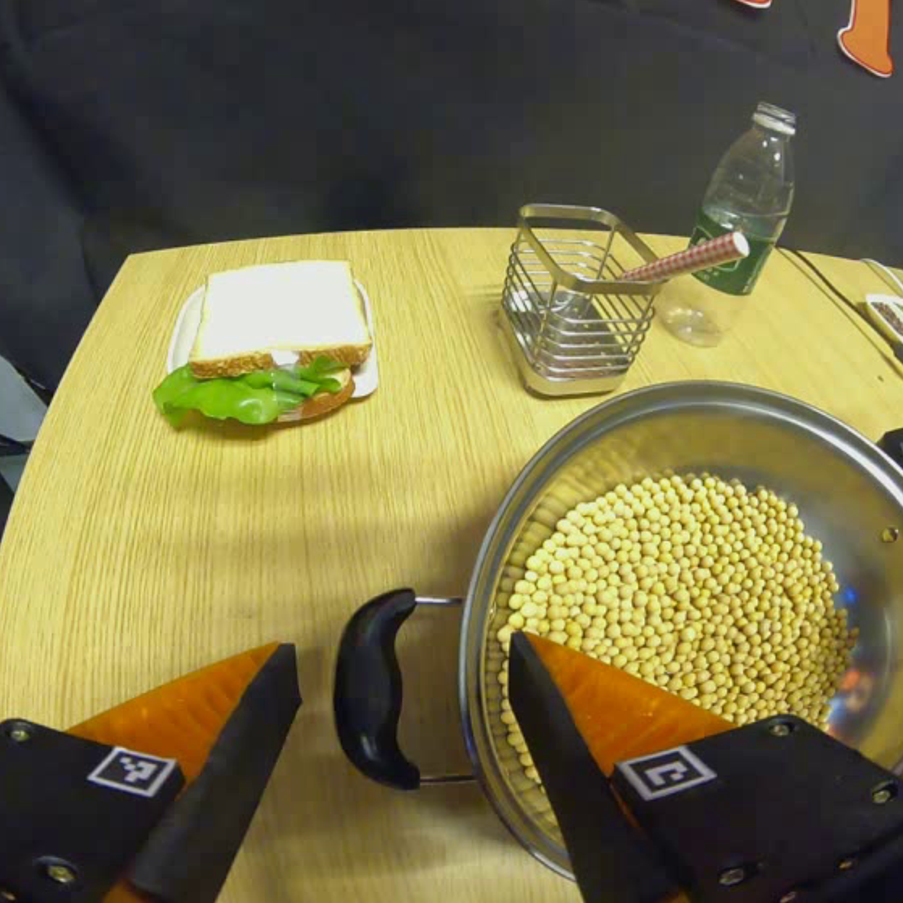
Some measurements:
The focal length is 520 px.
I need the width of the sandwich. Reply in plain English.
Looks like 9.0 centimetres.
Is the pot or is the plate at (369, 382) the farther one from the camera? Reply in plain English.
Probably the plate.
